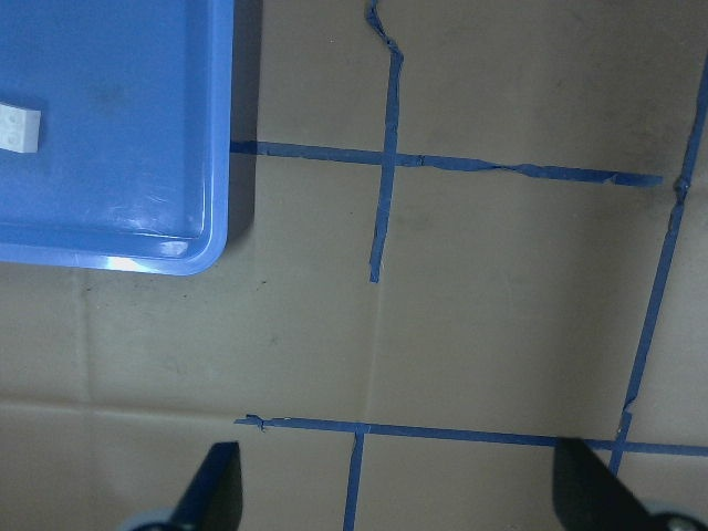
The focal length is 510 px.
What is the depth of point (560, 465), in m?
0.141
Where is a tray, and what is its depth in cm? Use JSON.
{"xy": [111, 249], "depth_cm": 40.1}
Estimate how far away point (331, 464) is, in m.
0.477
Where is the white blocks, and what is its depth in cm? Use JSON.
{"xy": [21, 126], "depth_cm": 38.3}
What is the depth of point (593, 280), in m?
0.433
